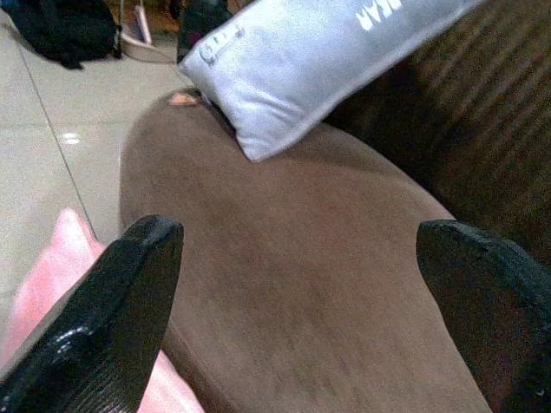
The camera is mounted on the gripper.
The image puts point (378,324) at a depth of 0.347 metres.
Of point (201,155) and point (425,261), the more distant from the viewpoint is point (201,155).
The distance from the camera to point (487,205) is 0.558 metres.
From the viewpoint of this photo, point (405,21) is 0.464 metres away.
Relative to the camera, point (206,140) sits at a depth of 0.480 metres.
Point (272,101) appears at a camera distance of 0.455 metres.
